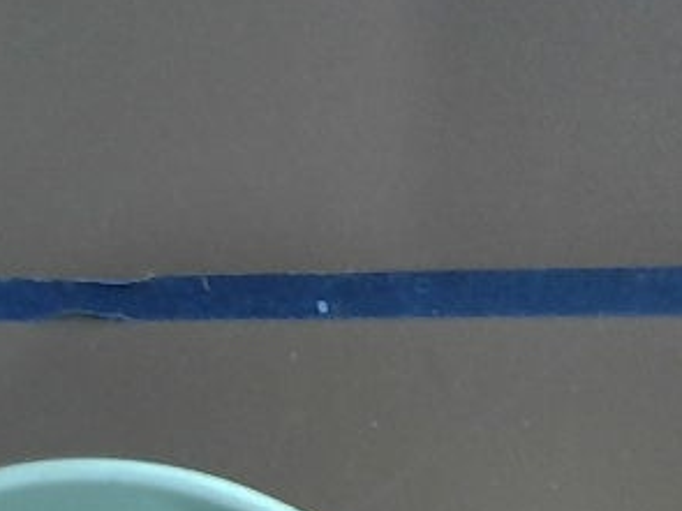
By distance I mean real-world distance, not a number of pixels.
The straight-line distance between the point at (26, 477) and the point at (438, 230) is 95 mm.
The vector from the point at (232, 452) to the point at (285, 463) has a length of 12 mm.
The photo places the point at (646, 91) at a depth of 214 mm.
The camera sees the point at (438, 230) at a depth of 225 mm.
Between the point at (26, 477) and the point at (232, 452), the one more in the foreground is the point at (26, 477).
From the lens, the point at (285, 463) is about 230 mm away.
